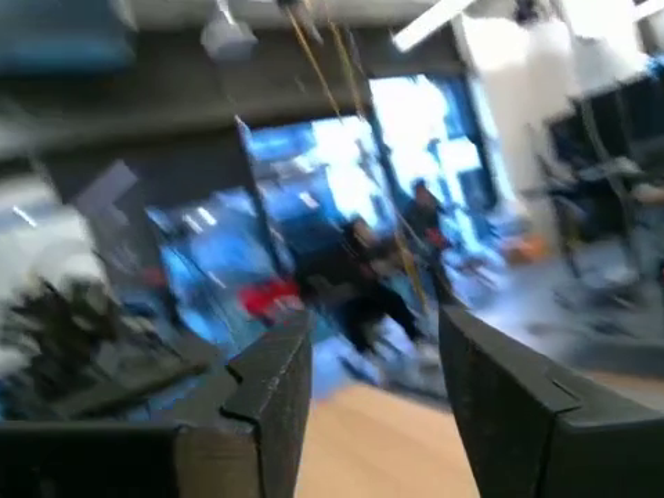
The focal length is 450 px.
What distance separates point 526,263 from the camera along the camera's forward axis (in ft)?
14.58

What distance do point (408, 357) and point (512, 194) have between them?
212.0cm

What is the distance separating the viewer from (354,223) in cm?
287.8

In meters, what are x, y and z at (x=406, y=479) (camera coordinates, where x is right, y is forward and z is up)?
(0.066, 0.395, -0.204)

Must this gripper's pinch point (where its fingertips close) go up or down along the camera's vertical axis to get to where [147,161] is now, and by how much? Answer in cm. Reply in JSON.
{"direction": "up", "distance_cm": 63.1}

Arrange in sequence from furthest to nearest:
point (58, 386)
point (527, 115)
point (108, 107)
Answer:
point (527, 115) → point (108, 107) → point (58, 386)

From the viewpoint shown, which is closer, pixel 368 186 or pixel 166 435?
pixel 166 435

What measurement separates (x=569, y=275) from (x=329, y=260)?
7.492 ft

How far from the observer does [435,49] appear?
4099mm

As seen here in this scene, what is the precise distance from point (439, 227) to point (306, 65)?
1694mm

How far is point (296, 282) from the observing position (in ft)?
9.17

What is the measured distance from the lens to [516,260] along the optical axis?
4.33 meters

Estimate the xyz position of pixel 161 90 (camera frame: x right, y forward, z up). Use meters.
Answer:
(-1.202, 3.157, 1.115)

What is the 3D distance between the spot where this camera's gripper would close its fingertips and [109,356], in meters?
0.59

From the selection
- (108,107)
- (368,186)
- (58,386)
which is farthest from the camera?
(368,186)

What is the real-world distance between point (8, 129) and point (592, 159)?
3.90 meters

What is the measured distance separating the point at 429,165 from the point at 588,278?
162.2 centimetres

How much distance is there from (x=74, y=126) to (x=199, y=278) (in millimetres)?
1296

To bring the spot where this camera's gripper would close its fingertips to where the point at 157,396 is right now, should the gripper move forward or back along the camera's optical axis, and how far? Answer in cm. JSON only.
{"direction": "forward", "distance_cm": 49.4}

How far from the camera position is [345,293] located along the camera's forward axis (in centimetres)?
285.2

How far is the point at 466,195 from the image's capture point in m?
4.16

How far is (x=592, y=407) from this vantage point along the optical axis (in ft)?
0.20

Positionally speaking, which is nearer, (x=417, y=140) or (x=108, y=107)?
(x=108, y=107)

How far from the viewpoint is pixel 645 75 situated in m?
2.69

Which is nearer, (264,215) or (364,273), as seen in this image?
(364,273)

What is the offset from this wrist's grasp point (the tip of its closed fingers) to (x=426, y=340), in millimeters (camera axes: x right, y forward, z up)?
(636, 2945, -609)

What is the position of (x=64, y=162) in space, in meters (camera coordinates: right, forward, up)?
(-1.746, 2.923, 0.564)
